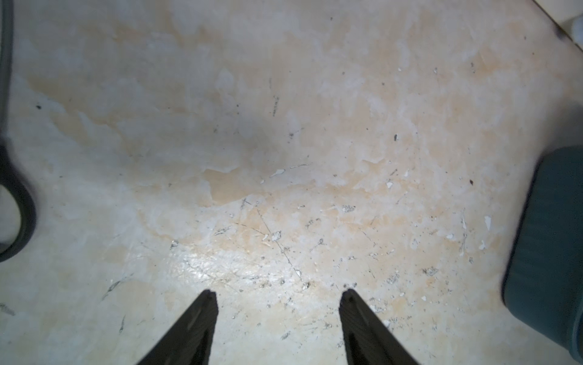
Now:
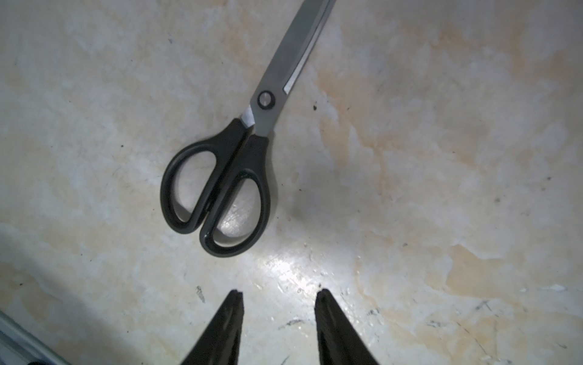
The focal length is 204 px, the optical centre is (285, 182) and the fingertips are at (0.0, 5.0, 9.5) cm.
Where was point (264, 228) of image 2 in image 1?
[33, 227]
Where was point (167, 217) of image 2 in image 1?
out of view
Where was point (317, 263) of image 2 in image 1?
[108, 229]
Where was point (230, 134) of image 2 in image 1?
out of view
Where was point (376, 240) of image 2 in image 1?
[147, 190]
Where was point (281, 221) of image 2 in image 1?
[57, 208]
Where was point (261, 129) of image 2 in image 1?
out of view
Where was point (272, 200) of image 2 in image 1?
[34, 197]
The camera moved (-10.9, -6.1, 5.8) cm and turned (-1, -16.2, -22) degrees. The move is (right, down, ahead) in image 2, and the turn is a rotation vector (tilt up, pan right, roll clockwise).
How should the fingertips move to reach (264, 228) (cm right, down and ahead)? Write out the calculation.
Same point in image 1: (33, 227)
Lens distortion: small
With the camera's turn undone = (33, 227) rotated by (1, 16.2, 22) degrees = (144, 148)
Shift in x = 144 - 264 = -120 px
Pixels from centre = 144 - 285 = -141 px
Depth = (focal length * move right - pixels from centre * move ahead) / shift = (204 * (-10.9) - (-141) * 5.8) / (-120) = (-2223.6 - (-817.8)) / (-120) = -1405.8 / (-120) = 11.7 cm
Right of the camera = (x - centre x) * depth / focal length = (264 - 285) * 11.7 / 204 = -1.2 cm
Down from the camera = (y - centre y) * depth / focal length = (228 - 182) * 11.7 / 204 = 2.6 cm
Offset = (right, down, depth) - fingertips = (-1.2, 2.6, 11.7) - (0.0, 5.0, 9.5) = (-1.2, -2.4, 2.2) cm
Between the fingers? no
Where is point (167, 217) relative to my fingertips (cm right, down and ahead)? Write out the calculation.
Same point in image 1: out of view, so can't triangulate
Depth by eye: about 12.2 cm
Right of the camera = (x - centre x) * depth / focal length = (167 - 285) * 12.2 / 204 = -7.1 cm
Down from the camera = (y - centre y) * depth / focal length = (217 - 182) * 12.2 / 204 = 2.1 cm
Offset = (right, down, depth) - fingertips = (-7.1, 2.1, 12.2) - (0.0, 5.0, 9.5) = (-7.1, -2.9, 2.7) cm
Between the fingers? no
